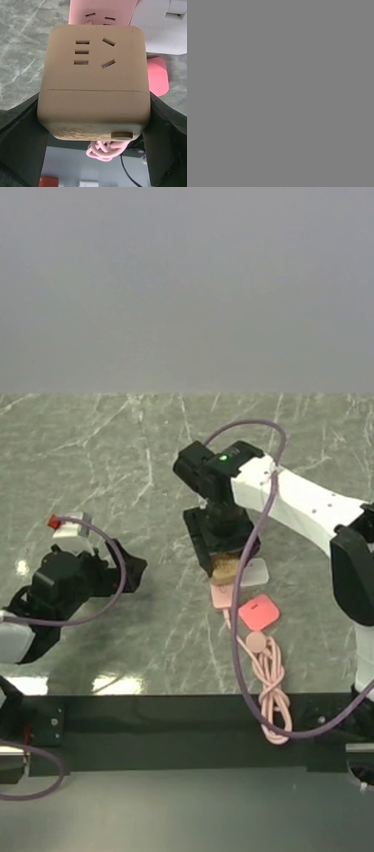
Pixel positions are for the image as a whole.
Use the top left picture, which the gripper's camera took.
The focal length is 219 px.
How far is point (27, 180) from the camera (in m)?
0.101
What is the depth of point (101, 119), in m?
0.102
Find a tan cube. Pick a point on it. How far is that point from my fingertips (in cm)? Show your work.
Where the fingertips would meet: at (95, 92), depth ≈ 14.9 cm
Tan cube: at (94, 72), depth ≈ 11.0 cm
Forward = object depth - fingertip depth = 11.0 - 14.9 = -3.9 cm
Right of the fingertips ≈ 0.1 cm
Down from the fingertips ≈ -1.5 cm
Distance = √(forward² + right² + down²) = √((-3.9)² + 0.1² + (-1.5)²) = 4.2 cm
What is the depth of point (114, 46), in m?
0.120
